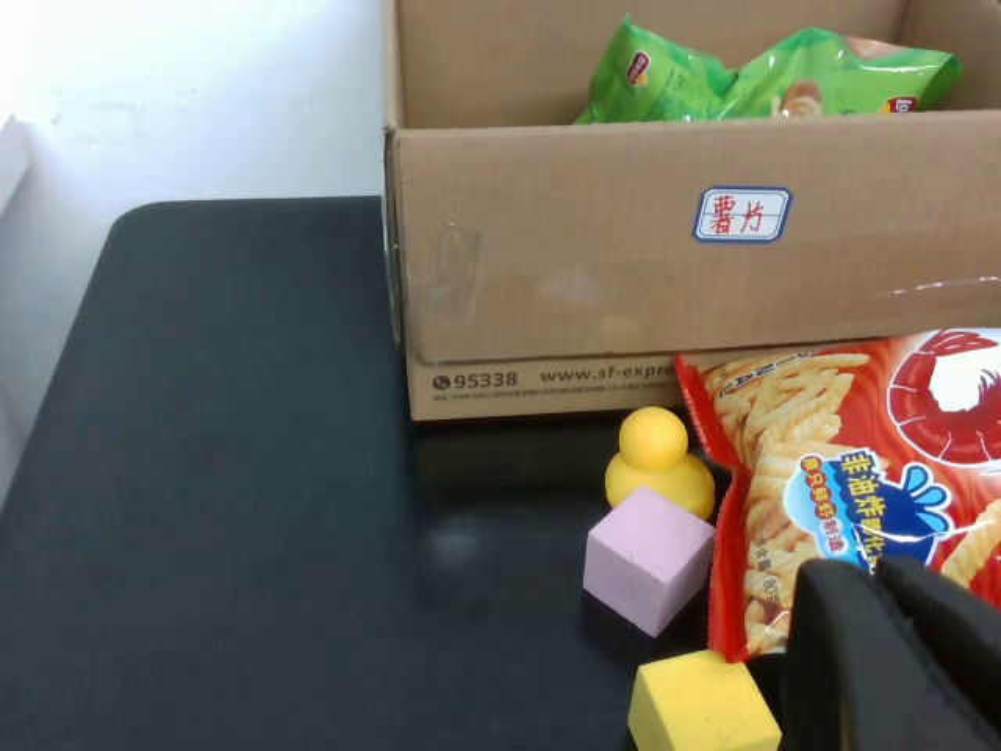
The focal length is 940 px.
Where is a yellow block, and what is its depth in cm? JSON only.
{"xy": [701, 704], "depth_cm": 31.3}
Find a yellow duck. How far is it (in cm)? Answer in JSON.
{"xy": [657, 457], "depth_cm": 40.9}
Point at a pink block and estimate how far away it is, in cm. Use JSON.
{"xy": [651, 556], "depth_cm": 36.4}
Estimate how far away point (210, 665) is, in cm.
36.6
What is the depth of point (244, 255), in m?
0.589
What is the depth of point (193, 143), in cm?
61.8
